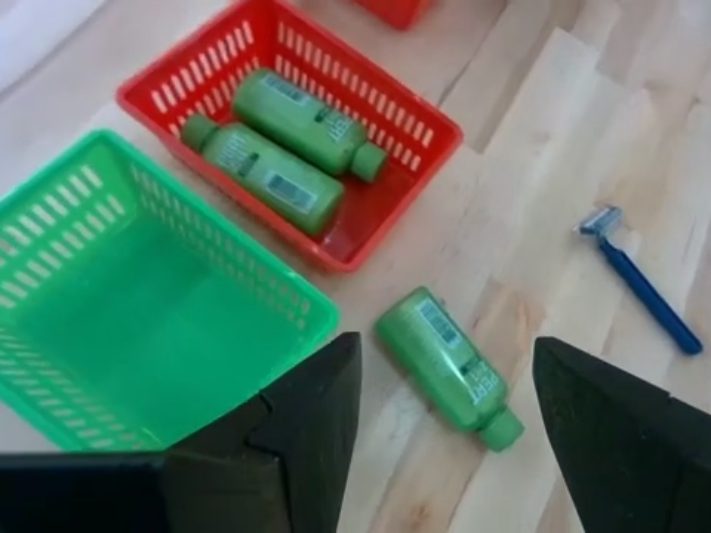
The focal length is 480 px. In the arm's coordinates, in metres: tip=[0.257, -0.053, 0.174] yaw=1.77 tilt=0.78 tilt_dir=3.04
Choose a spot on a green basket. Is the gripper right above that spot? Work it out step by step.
Green basket: pixel (17, 267)
Where the gripper would land: (343, 418)
Error right in the image: about -0.165 m
Error up in the image: about 0.068 m
Image right, in the arm's axes = (cos(yaw), sin(yaw)) = (cos(1.77), sin(1.77)) = (-0.198, 0.980)
Image up, in the arm's axes = (-sin(yaw), cos(yaw)) = (-0.980, -0.198)
Move = error right * image right + error up * image up = -0.165 * (-0.198, 0.980) + 0.068 * (-0.980, -0.198) = (-0.034, -0.175) m
Goal = tip + move = (0.257, -0.053) + (-0.034, -0.175) = (0.223, -0.228) m
Distance to move = sqrt((-0.034)^2 + (-0.175)^2) = 0.178 m
Lined up (within 0.02 m)? 0.178 >= 0.02, so no
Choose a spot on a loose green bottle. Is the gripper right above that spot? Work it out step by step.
Loose green bottle: pixel (449, 367)
Where the gripper would land: (343, 418)
Error right in the image: about 0.052 m
Error up in the image: about 0.025 m
Image right, in the arm's axes = (cos(yaw), sin(yaw)) = (cos(1.77), sin(1.77)) = (-0.198, 0.980)
Image up, in the arm's axes = (-sin(yaw), cos(yaw)) = (-0.980, -0.198)
Move = error right * image right + error up * image up = 0.052 * (-0.198, 0.980) + 0.025 * (-0.980, -0.198) = (-0.035, 0.046) m
Goal = tip + move = (0.257, -0.053) + (-0.035, 0.046) = (0.222, -0.007) m
Distance to move = sqrt((-0.035)^2 + 0.046^2) = 0.058 m
Lined up (within 0.02 m)? 0.058 >= 0.02, so no
